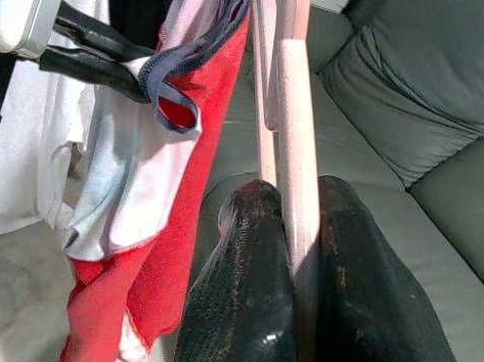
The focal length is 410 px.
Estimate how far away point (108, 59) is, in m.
0.273
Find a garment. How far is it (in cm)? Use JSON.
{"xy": [131, 233], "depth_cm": 33.0}
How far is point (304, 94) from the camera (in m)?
0.079
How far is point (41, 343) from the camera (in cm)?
83.2
